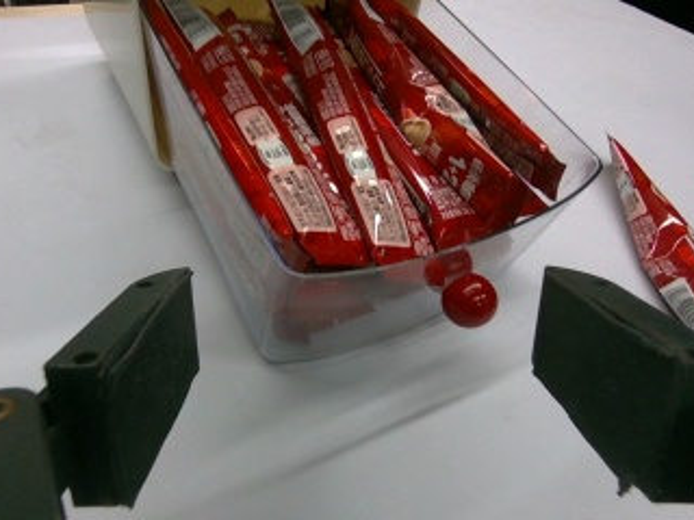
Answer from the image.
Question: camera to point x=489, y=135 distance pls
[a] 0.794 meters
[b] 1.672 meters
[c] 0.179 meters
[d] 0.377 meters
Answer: c

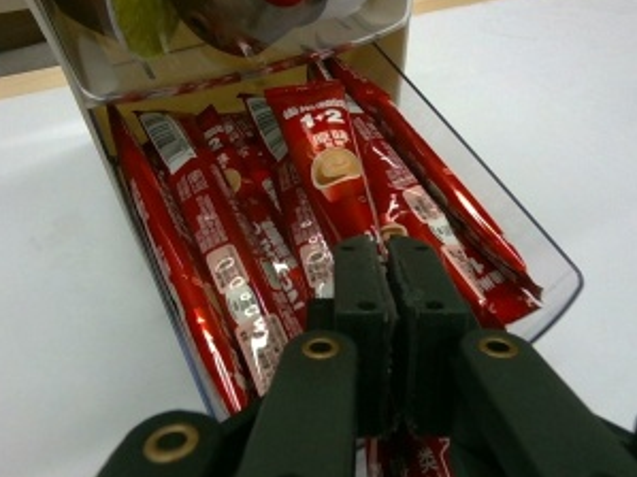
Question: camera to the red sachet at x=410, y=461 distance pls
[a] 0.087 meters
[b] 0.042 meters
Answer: a

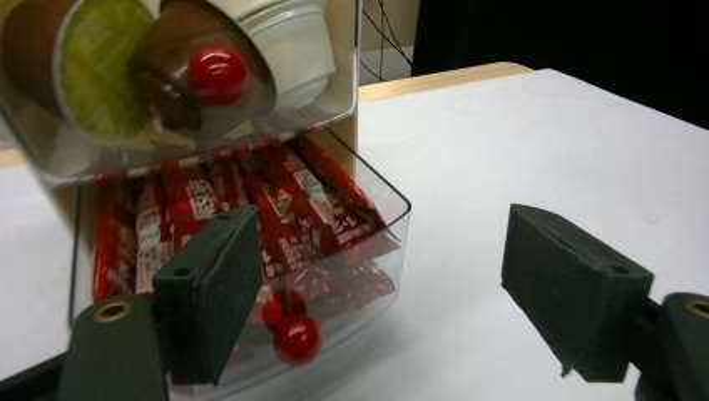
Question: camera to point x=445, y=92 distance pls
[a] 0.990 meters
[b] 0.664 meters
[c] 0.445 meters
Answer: c

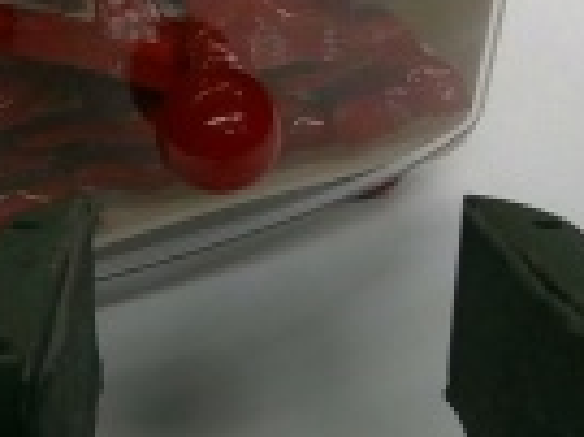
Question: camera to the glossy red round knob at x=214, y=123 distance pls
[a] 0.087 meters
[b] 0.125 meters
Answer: b

